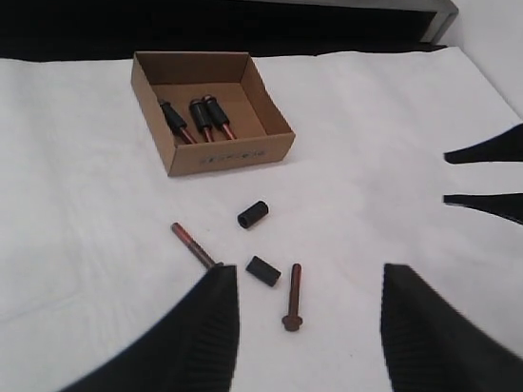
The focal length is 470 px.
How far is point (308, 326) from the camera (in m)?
0.484
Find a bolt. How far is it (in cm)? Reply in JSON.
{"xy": [292, 321], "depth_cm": 46.6}
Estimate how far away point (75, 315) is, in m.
0.408
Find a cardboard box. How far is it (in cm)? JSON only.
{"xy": [176, 78], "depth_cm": 61.0}
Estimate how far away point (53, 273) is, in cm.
42.2
